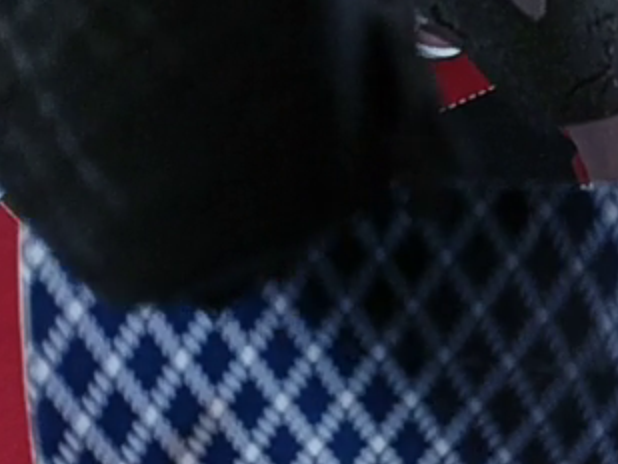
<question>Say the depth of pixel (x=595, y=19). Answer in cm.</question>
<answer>8.9 cm</answer>
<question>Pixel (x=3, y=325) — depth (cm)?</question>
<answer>28.0 cm</answer>
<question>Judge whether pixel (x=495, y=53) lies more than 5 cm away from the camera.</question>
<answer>yes</answer>
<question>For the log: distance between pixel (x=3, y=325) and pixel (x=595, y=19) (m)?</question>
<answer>0.270 m</answer>
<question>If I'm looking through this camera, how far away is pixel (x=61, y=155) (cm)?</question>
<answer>3.0 cm</answer>
